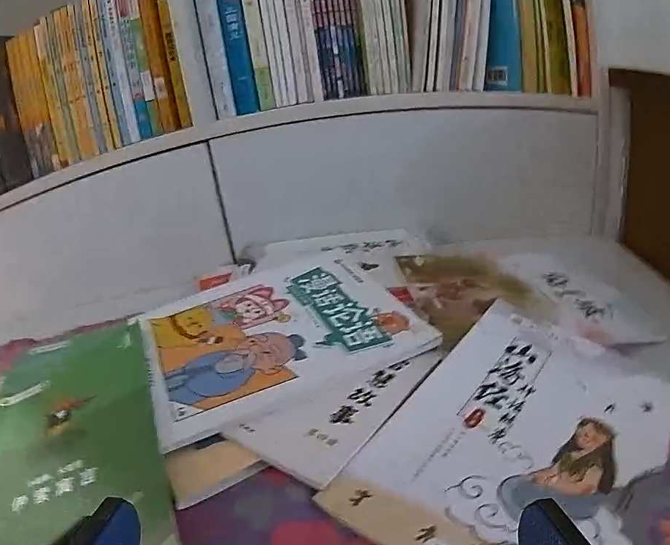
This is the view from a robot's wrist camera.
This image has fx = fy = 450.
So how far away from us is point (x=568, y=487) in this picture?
19.1 cm
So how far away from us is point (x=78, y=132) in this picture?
50.5 cm
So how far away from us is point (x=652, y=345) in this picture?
29.8 cm
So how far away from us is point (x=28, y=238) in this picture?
50.5 cm
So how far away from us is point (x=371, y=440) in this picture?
23.7 cm
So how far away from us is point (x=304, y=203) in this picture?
52.7 cm
